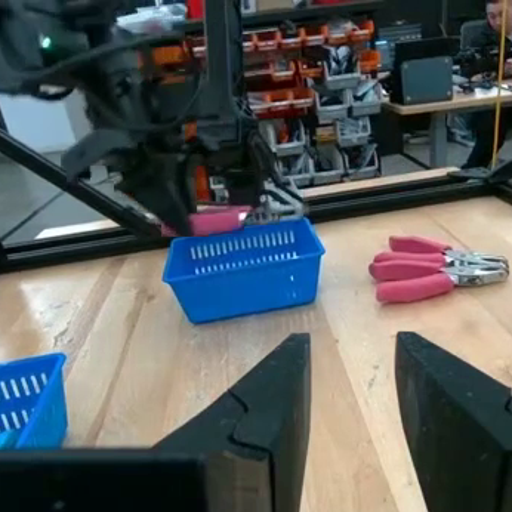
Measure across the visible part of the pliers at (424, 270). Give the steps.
Physical size ≈ 13.5 cm
Edges: (370, 270), (508, 270)
Size in pixels = 508 − 370 = 138 px
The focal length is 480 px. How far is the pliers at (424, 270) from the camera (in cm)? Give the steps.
Distance = focal length × physical size ÷ size in pixels = 480 × 13.5 ÷ 138 = 47.0 cm
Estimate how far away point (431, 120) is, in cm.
251.6
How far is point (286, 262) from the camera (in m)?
0.438
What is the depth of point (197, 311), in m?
0.451
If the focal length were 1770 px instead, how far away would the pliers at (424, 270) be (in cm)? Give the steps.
Distance = focal length × physical size ÷ size in pixels = 1770 × 13.5 ÷ 138 = 173.2 cm
